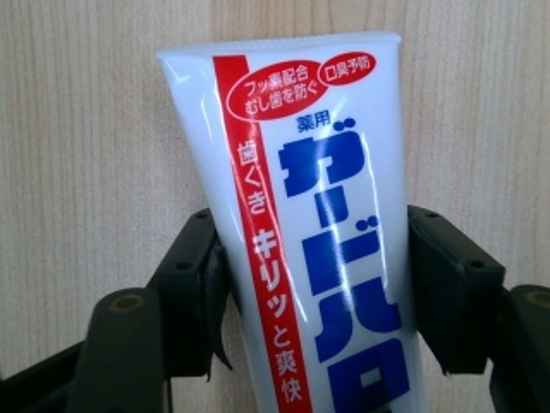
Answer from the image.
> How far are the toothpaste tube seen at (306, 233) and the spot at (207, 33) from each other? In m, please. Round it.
Somewhere around 0.07 meters.
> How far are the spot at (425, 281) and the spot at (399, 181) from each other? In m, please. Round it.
Somewhere around 0.02 meters.
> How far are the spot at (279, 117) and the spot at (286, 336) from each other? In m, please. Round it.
Somewhere around 0.04 meters.
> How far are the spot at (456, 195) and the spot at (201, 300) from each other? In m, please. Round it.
Somewhere around 0.08 meters.
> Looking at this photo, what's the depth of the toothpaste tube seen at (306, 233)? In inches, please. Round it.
The depth is 3 inches.
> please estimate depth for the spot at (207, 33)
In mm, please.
The depth is 105 millimeters.
